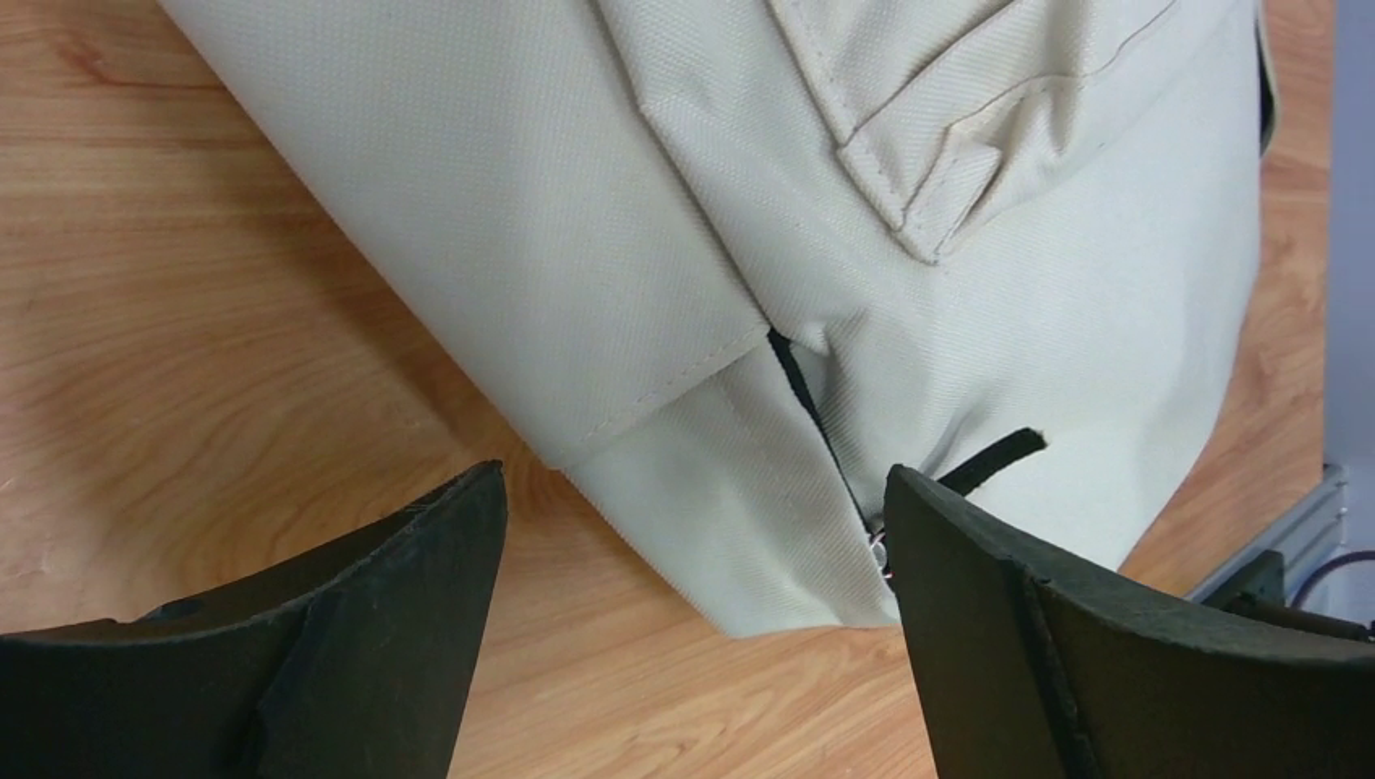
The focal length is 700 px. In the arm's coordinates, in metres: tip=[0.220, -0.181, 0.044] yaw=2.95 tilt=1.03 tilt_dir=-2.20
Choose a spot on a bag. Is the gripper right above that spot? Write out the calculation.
Bag: at (973, 228)
Spot straight below the gripper: (668, 474)
Error right in the image ≈ 0.051 m
Error up in the image ≈ 0.055 m
Image right, in the arm's axes = (cos(yaw), sin(yaw)) = (cos(2.95), sin(2.95)) = (-0.982, 0.190)
Image up, in the arm's axes = (-sin(yaw), cos(yaw)) = (-0.190, -0.982)
Move = error right * image right + error up * image up = 0.051 * (-0.982, 0.190) + 0.055 * (-0.190, -0.982) = (-0.061, -0.044) m
New position = tip + move = (0.220, -0.181) + (-0.061, -0.044) = (0.159, -0.225) m
Length of the move = sqrt((-0.061)^2 + (-0.044)^2) = 0.075 m
Lined up (within 0.02 m)? 0.075 >= 0.02, so no
